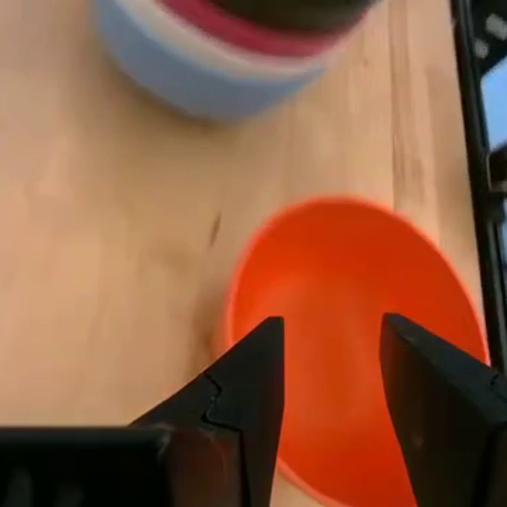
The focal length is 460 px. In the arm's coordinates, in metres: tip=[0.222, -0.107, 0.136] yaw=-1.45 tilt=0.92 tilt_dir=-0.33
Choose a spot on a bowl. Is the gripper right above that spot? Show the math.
Bowl: at (341, 265)
Going straight down, the gripper lands at: (152, 411)
Gap right in the picture: about 0.095 m
Gap up in the picture: about 0.087 m
Picture right, in the arm's axes = (cos(yaw), sin(yaw)) = (cos(-1.45), sin(-1.45)) = (0.121, -0.993)
Picture up, in the arm's axes = (-sin(yaw), cos(yaw)) = (0.993, 0.121)
Move = gap right * picture right + gap up * picture up = 0.095 * (0.121, -0.993) + 0.087 * (0.993, 0.121) = (0.098, -0.084) m
Target = tip + move = (0.222, -0.107) + (0.098, -0.084) = (0.320, -0.191) m
Length of the move = sqrt(0.098^2 + (-0.084)^2) = 0.129 m
Lined up (within 0.02 m)? 0.129 >= 0.02, so no
